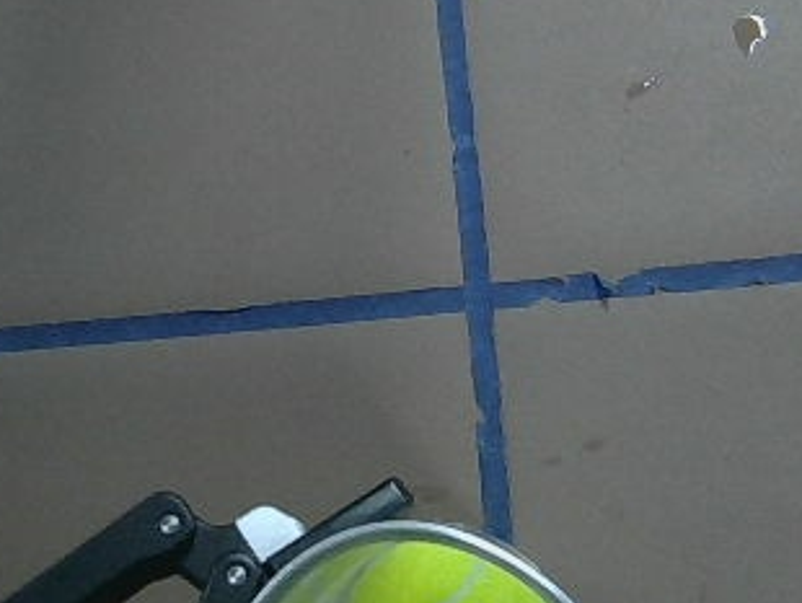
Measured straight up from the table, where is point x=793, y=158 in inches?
Its height is 0.0 inches.
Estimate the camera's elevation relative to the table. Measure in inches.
The camera is at 17.3 inches.
